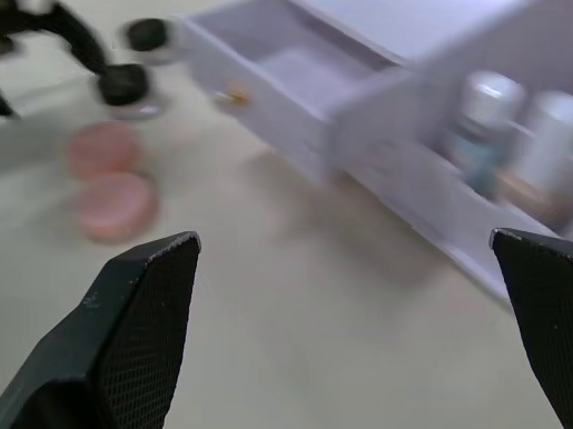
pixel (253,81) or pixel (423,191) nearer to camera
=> Pixel (253,81).
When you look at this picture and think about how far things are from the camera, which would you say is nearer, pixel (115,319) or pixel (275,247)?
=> Pixel (115,319).
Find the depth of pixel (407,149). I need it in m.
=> Roughly 0.278 meters.
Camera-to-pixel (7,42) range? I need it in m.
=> Roughly 0.316 meters.
